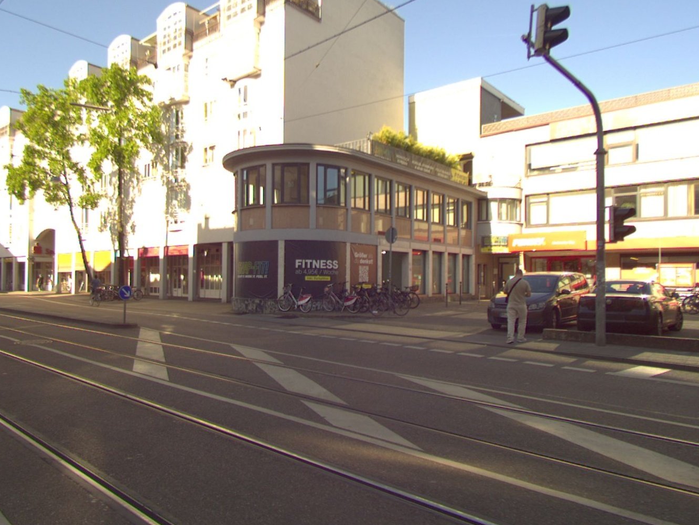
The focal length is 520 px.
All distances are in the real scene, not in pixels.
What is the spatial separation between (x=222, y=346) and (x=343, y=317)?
823 cm

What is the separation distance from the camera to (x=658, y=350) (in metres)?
12.0

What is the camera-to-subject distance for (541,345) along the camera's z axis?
43.0ft

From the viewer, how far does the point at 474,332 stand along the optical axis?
1562cm

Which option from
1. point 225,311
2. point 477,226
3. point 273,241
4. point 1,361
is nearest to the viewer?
point 1,361

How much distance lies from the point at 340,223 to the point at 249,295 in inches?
187

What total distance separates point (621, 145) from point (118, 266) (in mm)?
33770

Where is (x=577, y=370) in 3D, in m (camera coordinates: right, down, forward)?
(4.10, 1.91, 9.98)

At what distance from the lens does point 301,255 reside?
21.0 metres

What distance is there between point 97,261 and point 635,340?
3766cm

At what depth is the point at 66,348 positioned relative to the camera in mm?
10653

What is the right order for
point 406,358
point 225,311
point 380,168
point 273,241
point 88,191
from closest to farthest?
point 406,358 < point 273,241 < point 380,168 < point 225,311 < point 88,191

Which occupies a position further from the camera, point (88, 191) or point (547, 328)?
point (88, 191)

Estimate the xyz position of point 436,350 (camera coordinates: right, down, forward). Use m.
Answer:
(1.98, 1.98, 12.32)

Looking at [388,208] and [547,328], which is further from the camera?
[388,208]

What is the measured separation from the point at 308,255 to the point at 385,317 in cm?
396

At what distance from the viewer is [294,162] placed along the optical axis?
829 inches

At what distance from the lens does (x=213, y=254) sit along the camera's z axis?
35.4 meters

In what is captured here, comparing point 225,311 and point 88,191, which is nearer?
point 225,311

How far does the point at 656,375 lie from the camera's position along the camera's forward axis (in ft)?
32.1

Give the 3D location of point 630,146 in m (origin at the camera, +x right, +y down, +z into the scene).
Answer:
(15.00, -6.07, 29.99)

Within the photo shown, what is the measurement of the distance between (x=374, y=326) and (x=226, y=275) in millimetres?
14603

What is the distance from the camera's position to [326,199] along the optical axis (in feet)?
70.6
